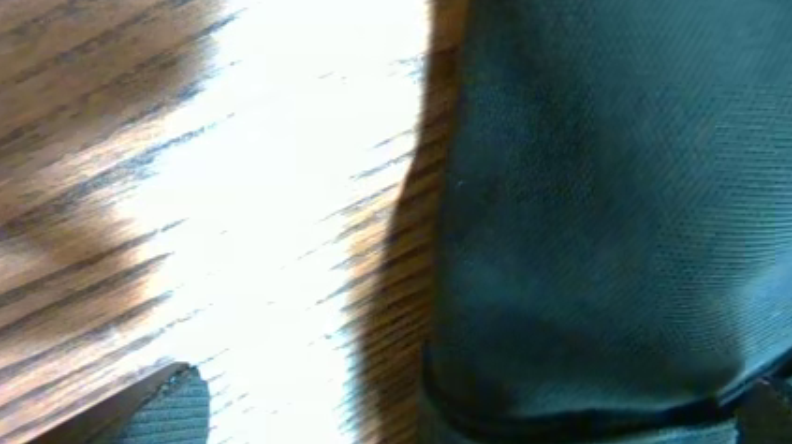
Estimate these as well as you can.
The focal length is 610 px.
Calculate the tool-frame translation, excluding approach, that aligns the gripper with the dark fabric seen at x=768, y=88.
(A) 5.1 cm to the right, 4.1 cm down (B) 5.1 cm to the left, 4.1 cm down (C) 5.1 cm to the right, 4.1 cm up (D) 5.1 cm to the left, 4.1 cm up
(C)
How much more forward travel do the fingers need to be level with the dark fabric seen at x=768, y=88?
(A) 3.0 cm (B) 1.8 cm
(A)
